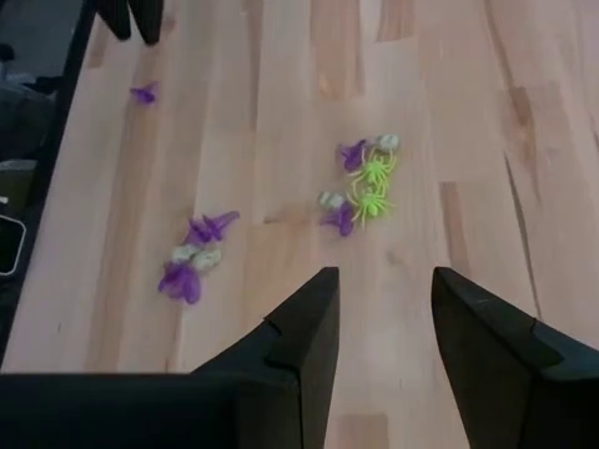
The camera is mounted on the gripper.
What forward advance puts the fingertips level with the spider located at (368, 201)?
~6.2 in
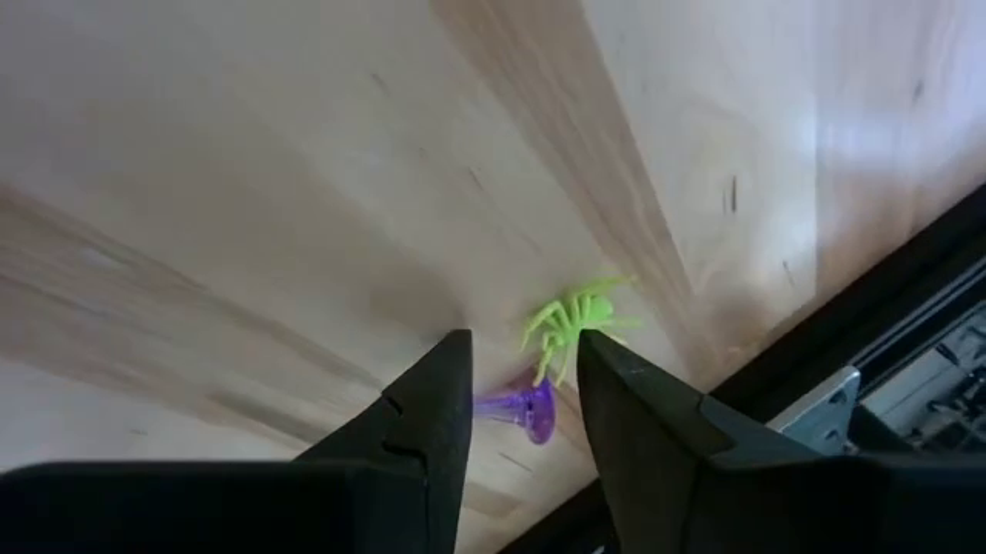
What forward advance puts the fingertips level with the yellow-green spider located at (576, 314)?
~0.6 in
